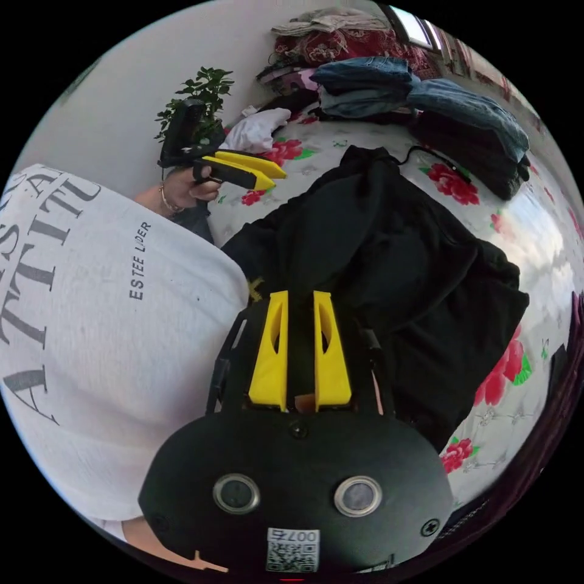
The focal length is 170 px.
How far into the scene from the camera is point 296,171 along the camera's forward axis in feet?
1.417

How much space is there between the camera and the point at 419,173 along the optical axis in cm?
28.9

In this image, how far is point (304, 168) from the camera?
0.424 metres

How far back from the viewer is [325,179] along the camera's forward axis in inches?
12.88

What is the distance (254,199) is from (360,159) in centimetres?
31.7

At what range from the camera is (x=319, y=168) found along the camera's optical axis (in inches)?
15.90

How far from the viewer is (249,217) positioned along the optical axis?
0.447m

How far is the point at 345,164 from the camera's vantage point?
12.81 inches

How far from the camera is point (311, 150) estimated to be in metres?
0.437

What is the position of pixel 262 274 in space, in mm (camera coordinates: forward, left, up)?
(340, 56, 47)

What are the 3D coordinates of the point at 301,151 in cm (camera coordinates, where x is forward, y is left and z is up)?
(45.3, -3.7, 49.0)

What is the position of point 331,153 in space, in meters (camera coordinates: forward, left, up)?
(0.403, -0.126, 0.437)

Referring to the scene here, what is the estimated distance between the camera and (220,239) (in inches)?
18.55

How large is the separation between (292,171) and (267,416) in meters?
0.574
